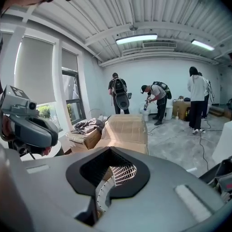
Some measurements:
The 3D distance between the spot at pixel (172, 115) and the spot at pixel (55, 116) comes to 12 feet.
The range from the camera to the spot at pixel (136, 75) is 8 feet.
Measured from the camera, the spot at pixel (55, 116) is 4 feet away.
